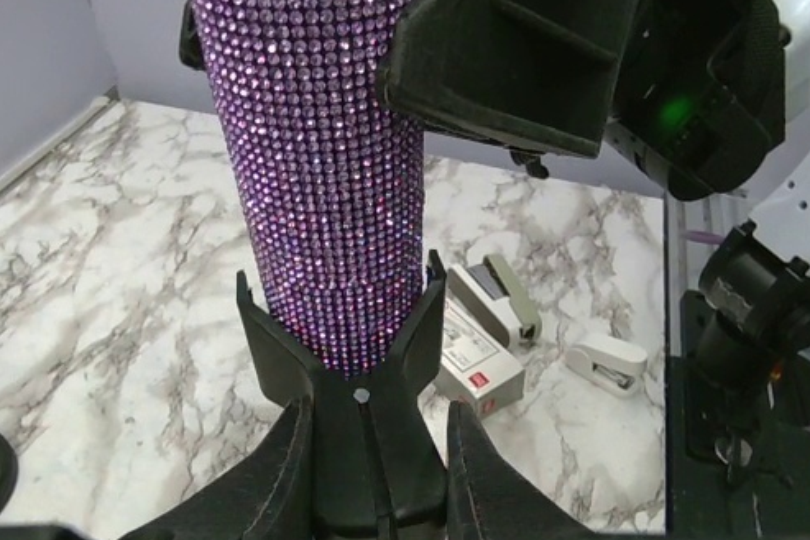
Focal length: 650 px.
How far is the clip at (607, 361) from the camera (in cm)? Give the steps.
True span ~ 6.0 cm
Endpoints: (575, 345), (641, 378)
Span in pixels = sqrt((641 - 575)**2 + (378 - 345)**2) = 74 px
Distance = focal length * true span / span in pixels = 650 * 6.0 / 74 = 52.7 cm
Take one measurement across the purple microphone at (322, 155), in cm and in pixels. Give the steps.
True span ~ 3.8 cm
Endpoints: (231, 156), (423, 154)
Span in pixels = sqrt((423 - 231)**2 + (156 - 154)**2) = 192 px
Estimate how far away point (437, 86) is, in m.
0.114
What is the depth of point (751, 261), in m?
0.466
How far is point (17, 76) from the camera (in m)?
0.723
